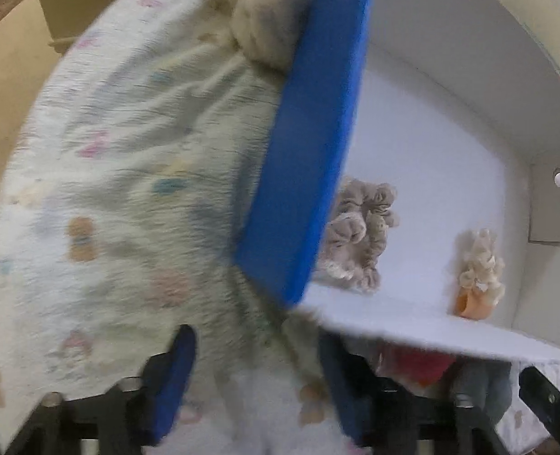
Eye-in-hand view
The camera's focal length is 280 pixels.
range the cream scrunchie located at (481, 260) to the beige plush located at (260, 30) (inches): 9.8
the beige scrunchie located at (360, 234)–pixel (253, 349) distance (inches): 3.5
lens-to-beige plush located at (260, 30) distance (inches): 6.8
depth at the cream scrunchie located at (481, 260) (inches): 7.4
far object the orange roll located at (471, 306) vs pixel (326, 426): orange roll located at (471, 306)
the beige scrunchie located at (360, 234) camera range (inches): 6.2
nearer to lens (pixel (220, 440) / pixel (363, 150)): pixel (220, 440)
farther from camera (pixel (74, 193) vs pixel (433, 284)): pixel (433, 284)
